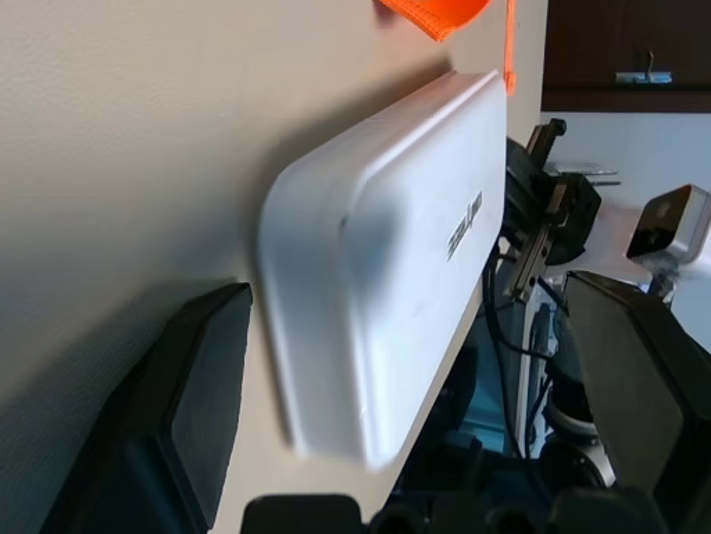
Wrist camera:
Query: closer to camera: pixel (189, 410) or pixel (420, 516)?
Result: pixel (420, 516)
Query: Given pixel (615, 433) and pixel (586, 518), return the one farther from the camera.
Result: pixel (615, 433)
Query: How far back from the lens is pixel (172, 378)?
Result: 0.087 m
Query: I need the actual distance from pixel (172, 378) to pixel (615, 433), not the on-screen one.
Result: 0.077 m
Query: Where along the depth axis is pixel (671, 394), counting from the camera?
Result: 0.079 m
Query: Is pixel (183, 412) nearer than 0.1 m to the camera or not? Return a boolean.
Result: true
